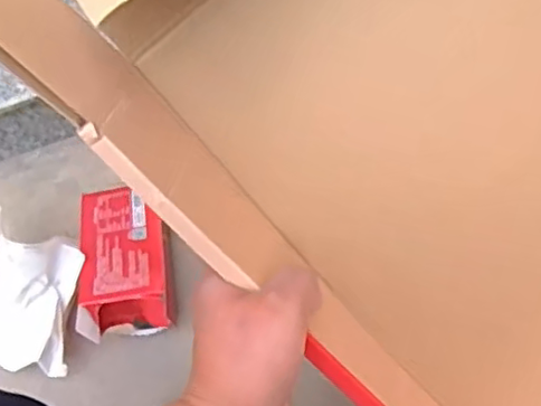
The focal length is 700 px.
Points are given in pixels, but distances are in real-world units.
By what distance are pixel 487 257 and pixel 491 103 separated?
109 millimetres

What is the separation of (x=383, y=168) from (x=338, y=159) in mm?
33

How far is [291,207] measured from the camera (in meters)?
0.455

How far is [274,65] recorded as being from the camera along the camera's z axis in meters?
0.425

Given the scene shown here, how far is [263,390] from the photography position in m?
0.350

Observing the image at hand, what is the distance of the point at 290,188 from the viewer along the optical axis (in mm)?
452

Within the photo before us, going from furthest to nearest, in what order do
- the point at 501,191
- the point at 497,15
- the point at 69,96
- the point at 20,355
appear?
1. the point at 20,355
2. the point at 501,191
3. the point at 497,15
4. the point at 69,96

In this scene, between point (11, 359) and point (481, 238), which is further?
point (11, 359)

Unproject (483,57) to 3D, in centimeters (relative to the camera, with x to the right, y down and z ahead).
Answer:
(13.7, -9.4, 44.6)

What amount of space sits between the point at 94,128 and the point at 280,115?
0.445 feet

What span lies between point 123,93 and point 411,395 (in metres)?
0.295

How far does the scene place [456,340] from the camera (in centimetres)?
49.8

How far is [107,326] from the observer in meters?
0.845

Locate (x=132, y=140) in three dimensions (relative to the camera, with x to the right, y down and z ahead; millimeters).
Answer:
(-70, -32, 352)

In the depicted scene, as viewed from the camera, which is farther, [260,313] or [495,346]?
[495,346]

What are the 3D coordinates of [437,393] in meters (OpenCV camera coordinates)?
(0.121, 0.137, 0.501)

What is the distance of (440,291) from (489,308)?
0.127ft

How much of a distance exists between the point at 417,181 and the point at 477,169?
4.2 cm

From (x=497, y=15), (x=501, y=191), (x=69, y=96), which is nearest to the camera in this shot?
(x=69, y=96)

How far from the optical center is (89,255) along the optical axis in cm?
88.8

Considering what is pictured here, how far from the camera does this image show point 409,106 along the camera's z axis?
455 mm

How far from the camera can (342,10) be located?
0.425m
